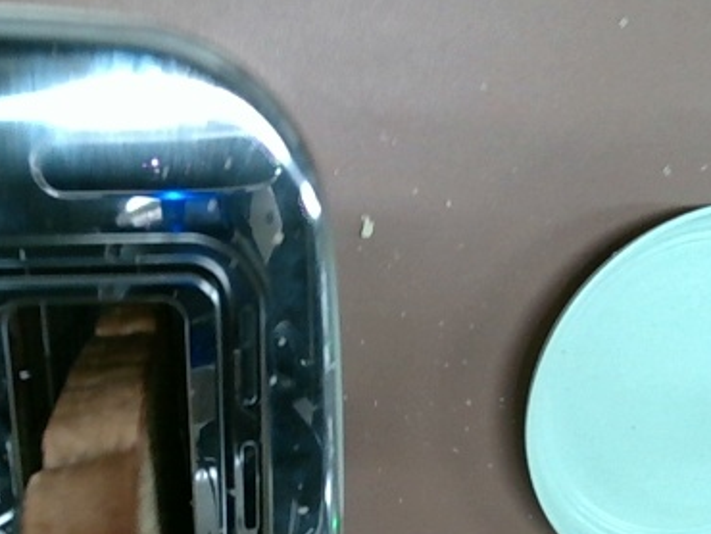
I'm checking: pixel (239,129) further than 2.9 inches from the camera? Yes or no?
=> yes
toaster visible? Yes or no?
=> yes
